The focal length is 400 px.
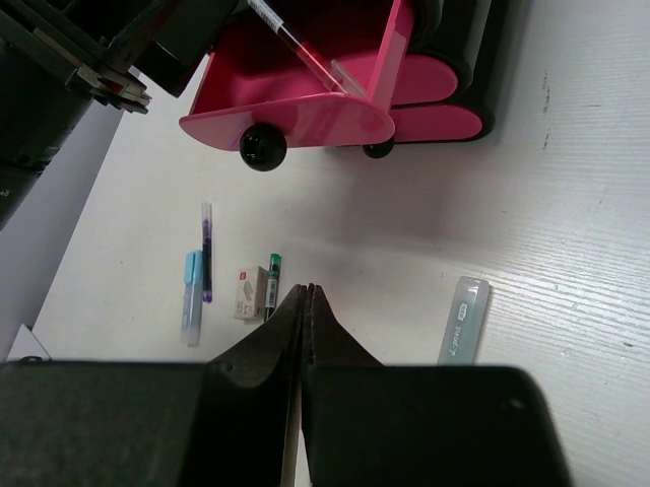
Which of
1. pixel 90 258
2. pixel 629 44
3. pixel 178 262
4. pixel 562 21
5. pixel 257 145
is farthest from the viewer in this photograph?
pixel 90 258

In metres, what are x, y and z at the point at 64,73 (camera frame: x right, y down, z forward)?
(-0.123, -0.083, 0.186)

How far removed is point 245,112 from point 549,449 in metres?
0.25

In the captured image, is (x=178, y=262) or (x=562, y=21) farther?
(x=178, y=262)

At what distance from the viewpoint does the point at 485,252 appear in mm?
305

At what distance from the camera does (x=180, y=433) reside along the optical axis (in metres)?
0.03

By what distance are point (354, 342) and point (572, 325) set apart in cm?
22.9

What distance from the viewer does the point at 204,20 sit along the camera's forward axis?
0.26m

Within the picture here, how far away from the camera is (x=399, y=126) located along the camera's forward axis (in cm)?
34.0

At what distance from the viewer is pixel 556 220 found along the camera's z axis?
0.927 ft

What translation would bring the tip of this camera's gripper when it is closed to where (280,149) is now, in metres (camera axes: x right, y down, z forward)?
(-0.022, -0.081, 0.105)

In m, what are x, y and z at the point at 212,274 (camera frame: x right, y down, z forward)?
(-0.140, 0.031, 0.495)

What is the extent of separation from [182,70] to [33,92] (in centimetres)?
9.0

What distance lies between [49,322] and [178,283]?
1.343 feet

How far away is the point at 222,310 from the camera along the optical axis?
0.46 meters

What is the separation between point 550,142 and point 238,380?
0.33m

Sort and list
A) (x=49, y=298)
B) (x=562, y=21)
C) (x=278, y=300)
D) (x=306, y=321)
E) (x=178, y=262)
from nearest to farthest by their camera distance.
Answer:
(x=306, y=321), (x=562, y=21), (x=278, y=300), (x=178, y=262), (x=49, y=298)

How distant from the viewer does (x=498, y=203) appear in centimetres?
31.1

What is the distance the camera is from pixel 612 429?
0.758ft

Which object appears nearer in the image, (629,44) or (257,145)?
(257,145)

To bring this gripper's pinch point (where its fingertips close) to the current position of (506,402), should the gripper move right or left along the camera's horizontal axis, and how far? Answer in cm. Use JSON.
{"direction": "right", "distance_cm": 2.1}

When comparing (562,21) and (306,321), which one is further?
(562,21)

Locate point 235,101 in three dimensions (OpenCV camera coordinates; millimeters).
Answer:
(-74, -121, 324)

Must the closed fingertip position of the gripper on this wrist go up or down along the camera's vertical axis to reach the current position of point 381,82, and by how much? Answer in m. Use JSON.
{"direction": "up", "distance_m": 0.103}

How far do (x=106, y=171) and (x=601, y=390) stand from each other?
87.1 cm

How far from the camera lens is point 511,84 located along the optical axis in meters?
0.33

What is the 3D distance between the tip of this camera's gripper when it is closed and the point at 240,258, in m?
0.34
